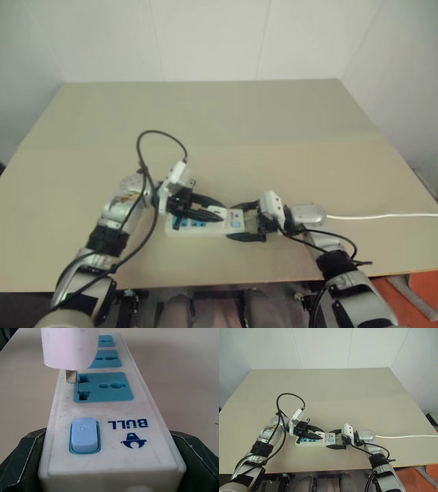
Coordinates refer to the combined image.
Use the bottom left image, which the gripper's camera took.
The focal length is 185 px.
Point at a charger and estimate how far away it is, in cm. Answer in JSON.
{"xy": [67, 336], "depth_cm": 7.4}
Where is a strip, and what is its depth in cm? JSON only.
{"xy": [129, 454], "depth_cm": 7.0}
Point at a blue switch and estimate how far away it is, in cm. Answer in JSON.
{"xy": [83, 435], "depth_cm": 7.4}
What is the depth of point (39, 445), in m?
0.077
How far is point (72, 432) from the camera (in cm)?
7.5
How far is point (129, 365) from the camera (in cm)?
12.9
